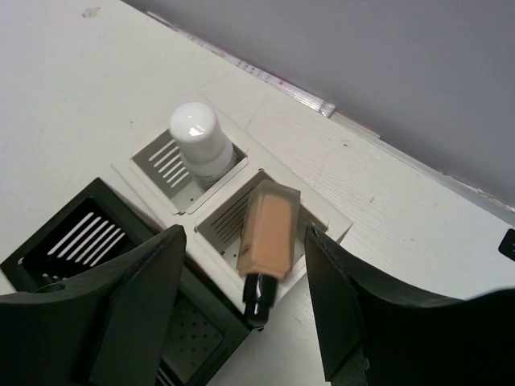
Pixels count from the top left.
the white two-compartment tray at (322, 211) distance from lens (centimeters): 24.8
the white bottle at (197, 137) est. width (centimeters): 3.6
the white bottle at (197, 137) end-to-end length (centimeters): 6.4
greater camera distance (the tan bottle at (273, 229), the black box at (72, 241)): black box
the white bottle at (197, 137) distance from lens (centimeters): 21.8
